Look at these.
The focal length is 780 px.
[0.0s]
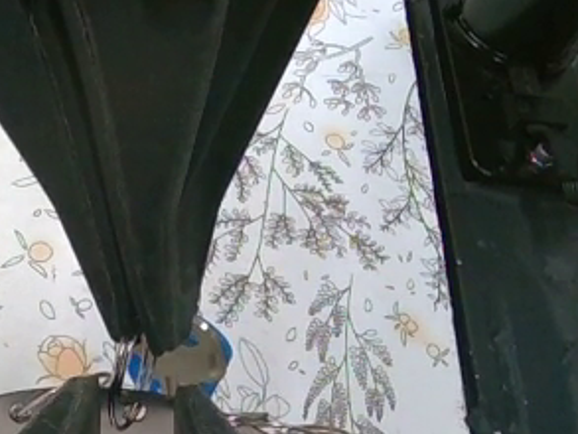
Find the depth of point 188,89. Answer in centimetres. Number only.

9.6

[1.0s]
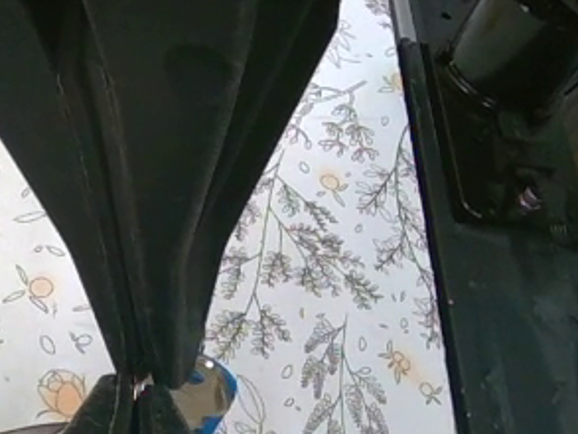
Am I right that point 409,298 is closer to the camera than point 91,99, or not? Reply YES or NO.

NO.

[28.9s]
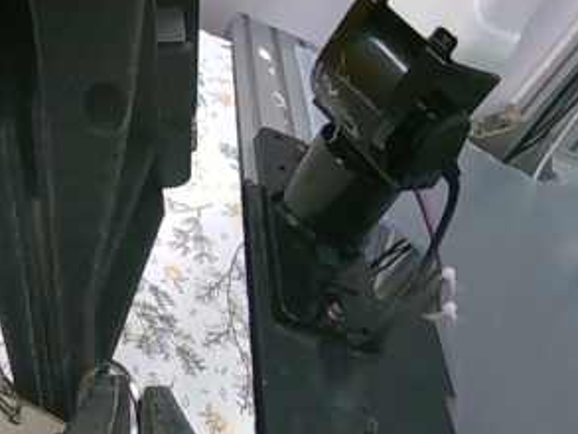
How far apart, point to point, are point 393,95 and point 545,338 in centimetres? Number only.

23.6

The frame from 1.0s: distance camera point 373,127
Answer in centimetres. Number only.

41.0

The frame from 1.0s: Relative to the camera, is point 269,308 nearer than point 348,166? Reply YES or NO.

YES.

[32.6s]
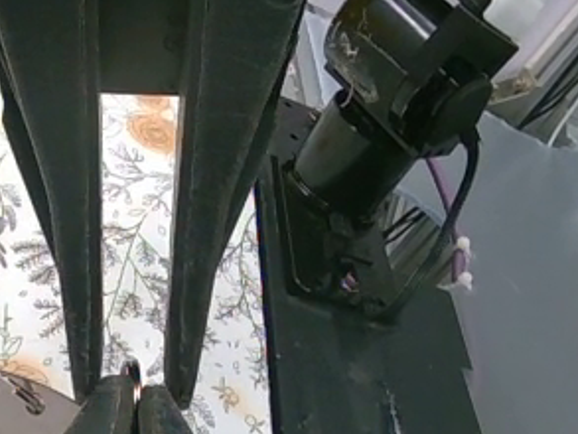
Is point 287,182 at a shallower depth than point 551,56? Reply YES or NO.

YES.

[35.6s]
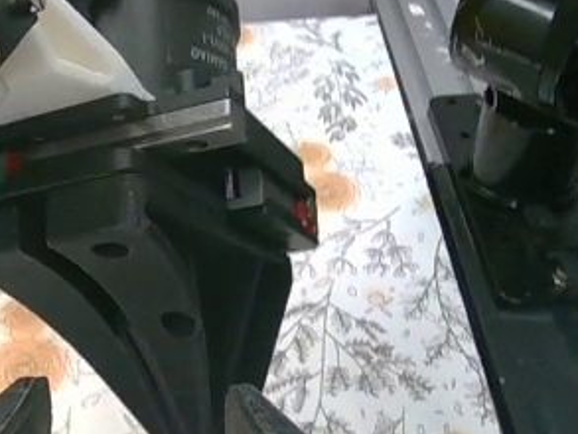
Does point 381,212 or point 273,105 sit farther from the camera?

point 273,105

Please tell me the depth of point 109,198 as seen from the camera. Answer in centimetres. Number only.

15.2

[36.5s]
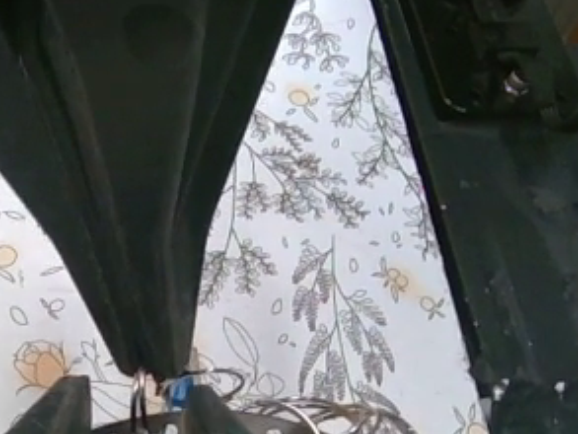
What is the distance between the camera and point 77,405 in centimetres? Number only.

12.2

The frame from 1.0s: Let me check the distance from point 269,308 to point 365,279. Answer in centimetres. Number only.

4.9

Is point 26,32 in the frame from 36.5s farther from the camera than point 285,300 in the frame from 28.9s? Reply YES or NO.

NO.

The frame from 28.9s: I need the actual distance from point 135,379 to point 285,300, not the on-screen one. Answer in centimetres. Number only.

11.6

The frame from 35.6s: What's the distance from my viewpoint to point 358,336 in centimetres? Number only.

41.6

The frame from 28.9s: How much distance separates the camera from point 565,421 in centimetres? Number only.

50.1

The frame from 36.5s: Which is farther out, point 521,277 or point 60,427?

point 521,277

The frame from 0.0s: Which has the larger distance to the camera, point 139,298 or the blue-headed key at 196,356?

blue-headed key at 196,356

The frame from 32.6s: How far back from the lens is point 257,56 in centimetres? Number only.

13.3

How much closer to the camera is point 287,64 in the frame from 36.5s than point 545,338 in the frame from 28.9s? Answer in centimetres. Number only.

20.3

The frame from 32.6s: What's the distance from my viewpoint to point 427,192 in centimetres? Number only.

59.0

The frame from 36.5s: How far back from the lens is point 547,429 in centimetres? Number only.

28.4

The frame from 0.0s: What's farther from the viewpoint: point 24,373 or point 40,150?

point 24,373

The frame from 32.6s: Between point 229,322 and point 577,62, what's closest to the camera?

point 229,322

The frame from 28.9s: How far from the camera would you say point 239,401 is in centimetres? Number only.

36.8

